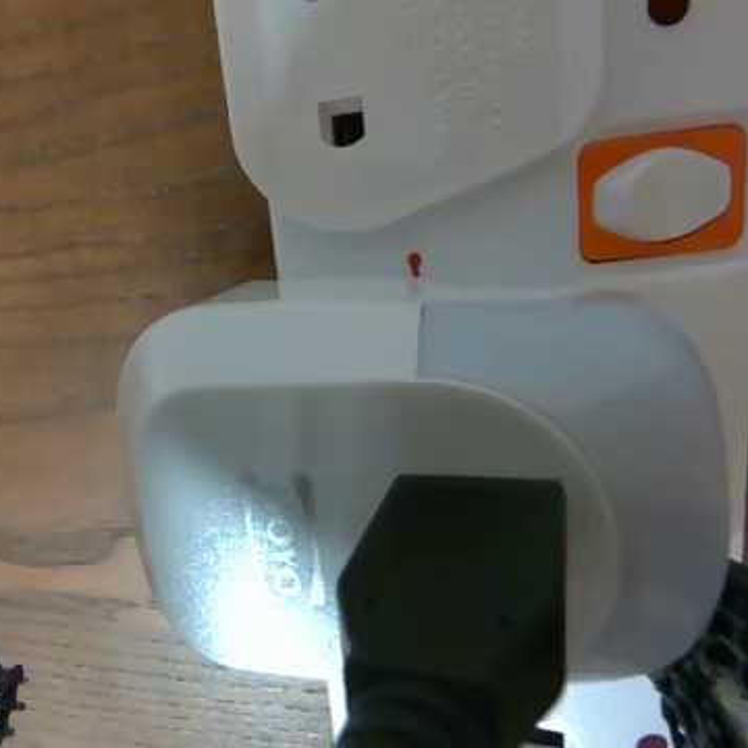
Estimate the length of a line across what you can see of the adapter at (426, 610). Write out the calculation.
Real size ≈ 1.5 cm
Edges: (339, 610), (564, 610)
Apparent size = 564 − 339 = 225 px
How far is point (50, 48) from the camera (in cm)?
13.4
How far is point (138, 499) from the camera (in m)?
0.087
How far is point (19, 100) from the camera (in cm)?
14.0
